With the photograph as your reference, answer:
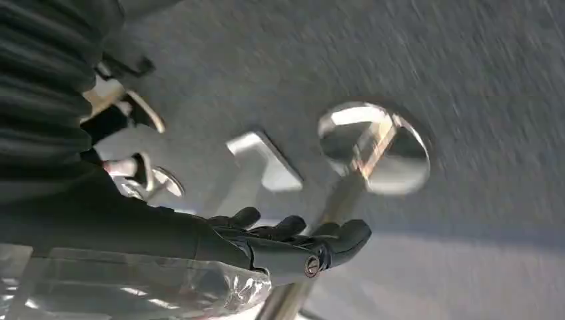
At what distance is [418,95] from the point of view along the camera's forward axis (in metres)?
0.60

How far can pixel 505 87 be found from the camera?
50.2 cm

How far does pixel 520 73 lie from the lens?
1.567ft

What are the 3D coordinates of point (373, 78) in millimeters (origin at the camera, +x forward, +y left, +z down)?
(628, -197, -182)

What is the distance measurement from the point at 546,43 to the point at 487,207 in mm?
385

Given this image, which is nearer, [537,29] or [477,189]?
[537,29]

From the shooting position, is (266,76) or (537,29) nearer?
(537,29)

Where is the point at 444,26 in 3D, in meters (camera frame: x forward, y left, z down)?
(0.494, -0.279, -0.235)

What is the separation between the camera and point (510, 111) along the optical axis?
0.52m

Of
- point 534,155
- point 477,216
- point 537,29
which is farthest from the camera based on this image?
point 477,216

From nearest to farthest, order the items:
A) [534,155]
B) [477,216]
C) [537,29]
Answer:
[537,29], [534,155], [477,216]

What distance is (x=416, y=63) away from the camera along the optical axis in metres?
0.56

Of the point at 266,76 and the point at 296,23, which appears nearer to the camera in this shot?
the point at 296,23

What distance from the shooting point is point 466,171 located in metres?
0.65

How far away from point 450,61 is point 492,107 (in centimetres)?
11.8

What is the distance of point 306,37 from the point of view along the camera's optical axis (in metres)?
0.66

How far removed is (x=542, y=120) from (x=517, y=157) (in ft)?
0.29

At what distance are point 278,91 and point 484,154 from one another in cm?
51.6

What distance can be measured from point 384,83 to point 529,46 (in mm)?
241

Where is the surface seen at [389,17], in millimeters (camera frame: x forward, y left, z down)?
(533, -198, -269)

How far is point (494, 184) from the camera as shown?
2.065 ft

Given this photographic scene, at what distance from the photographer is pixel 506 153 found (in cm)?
57.3

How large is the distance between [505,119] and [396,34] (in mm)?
259
